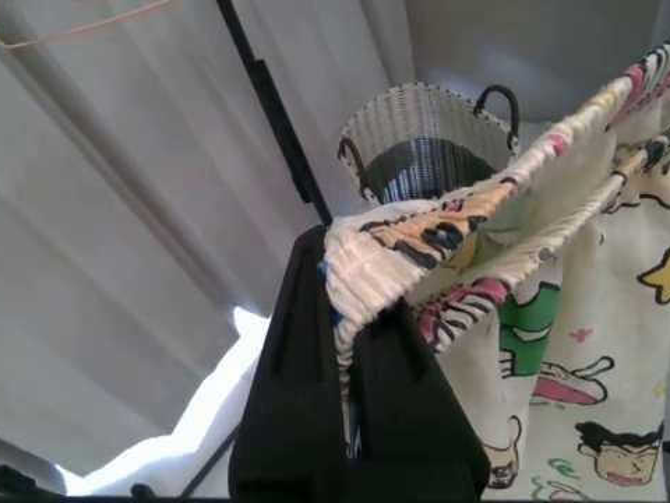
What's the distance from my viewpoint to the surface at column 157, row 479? Close to 42.6 inches.
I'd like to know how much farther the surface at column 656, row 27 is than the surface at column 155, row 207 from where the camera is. 8.2 inches behind.
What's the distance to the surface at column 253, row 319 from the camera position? 52.5 inches, roughly.
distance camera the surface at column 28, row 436 It's about 38.7 inches away.
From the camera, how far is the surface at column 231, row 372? It's 48.5 inches away.
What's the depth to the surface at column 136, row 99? Close to 36.4 inches.
